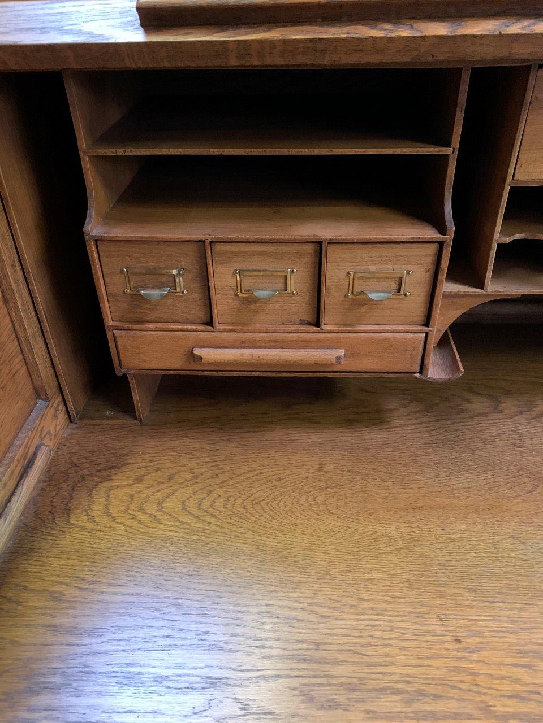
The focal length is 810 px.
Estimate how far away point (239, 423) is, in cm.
118.9
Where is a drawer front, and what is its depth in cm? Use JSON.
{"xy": [268, 352], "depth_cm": 106.2}
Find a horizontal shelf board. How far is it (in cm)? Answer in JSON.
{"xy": [251, 131], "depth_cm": 98.7}
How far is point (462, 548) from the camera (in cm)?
100.3
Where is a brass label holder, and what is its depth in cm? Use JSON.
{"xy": [150, 290], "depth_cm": 101.3}
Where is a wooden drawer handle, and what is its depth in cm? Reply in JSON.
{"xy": [268, 356], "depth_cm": 106.2}
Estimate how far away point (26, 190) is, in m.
1.026
